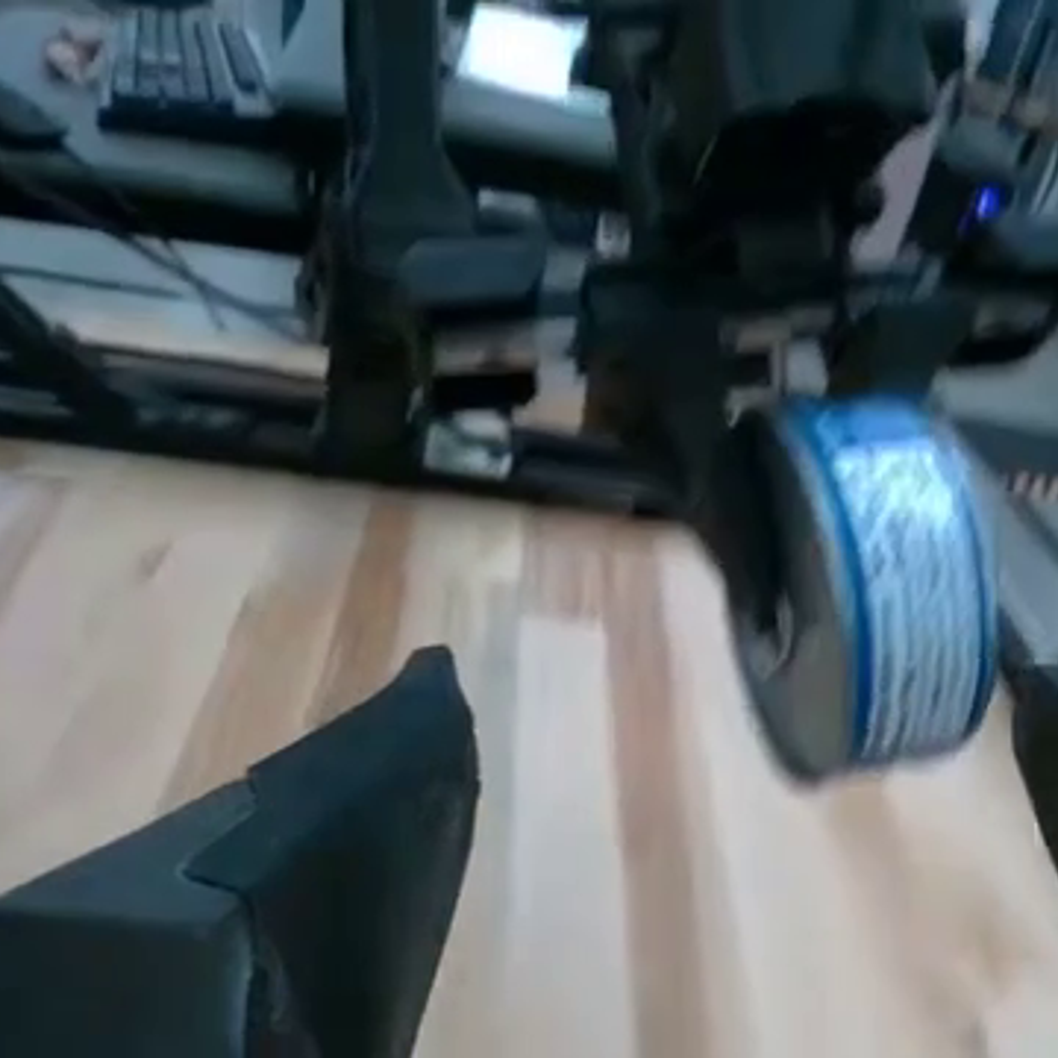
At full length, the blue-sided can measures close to 72 mm.
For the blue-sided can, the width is 40 mm.
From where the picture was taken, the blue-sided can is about 177 mm away.
